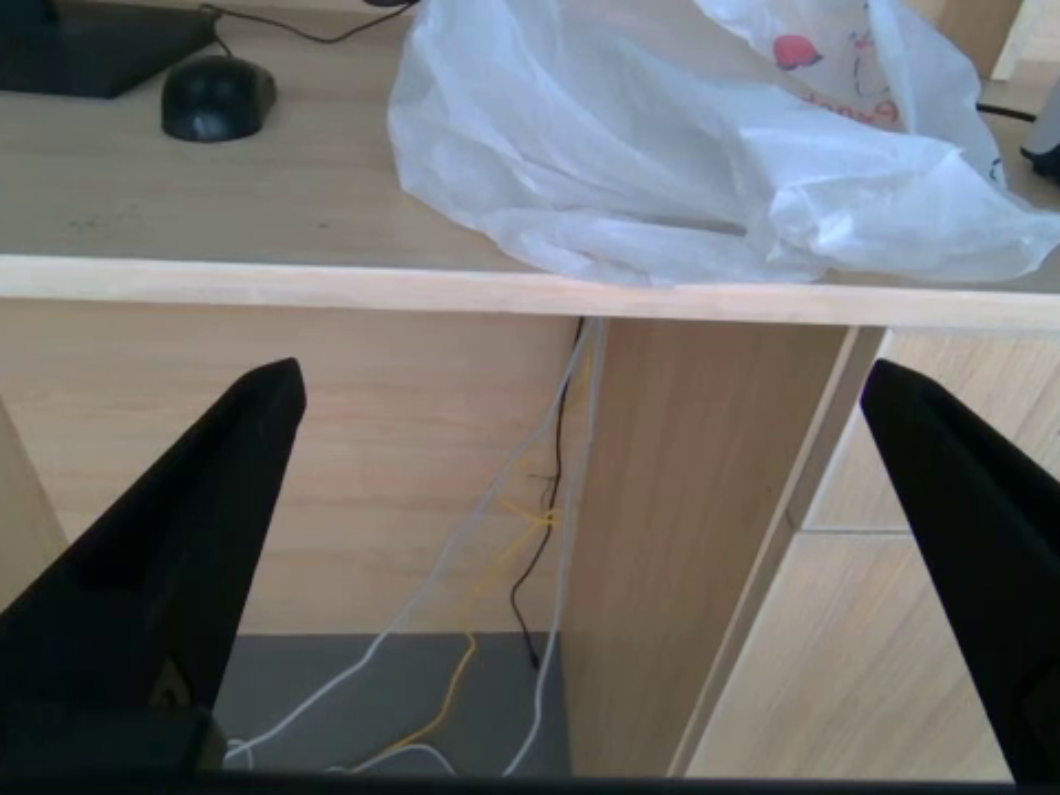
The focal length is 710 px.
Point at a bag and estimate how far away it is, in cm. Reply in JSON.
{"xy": [690, 133], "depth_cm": 23.7}
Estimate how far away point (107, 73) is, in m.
0.439
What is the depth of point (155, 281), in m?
0.271
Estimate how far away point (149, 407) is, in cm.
89.0
